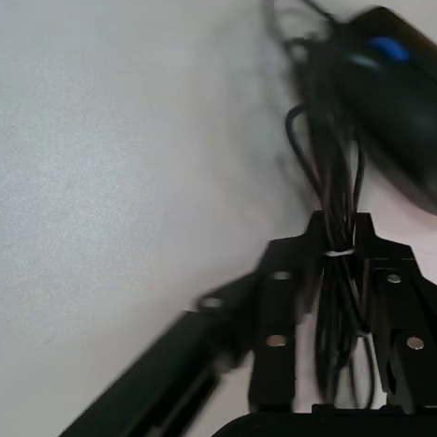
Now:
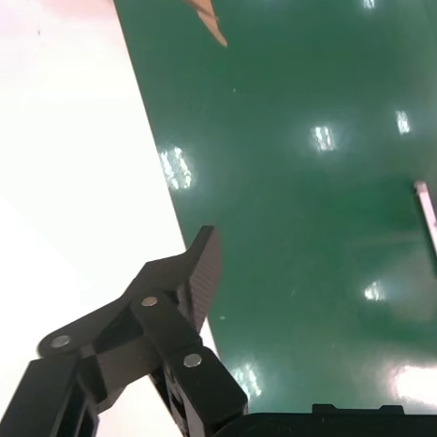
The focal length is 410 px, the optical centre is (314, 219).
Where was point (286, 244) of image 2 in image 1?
out of view
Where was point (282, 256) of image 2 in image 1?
out of view
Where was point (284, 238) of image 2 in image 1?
out of view
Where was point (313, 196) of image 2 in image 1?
out of view
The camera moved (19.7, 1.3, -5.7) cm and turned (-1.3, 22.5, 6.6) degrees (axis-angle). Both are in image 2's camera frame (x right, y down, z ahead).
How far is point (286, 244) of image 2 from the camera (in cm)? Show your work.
In image 1: out of view, so can't triangulate
Depth by eye ≈ 124.7 cm
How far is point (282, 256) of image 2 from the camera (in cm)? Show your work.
In image 1: out of view, so can't triangulate
Depth by eye ≈ 123.2 cm
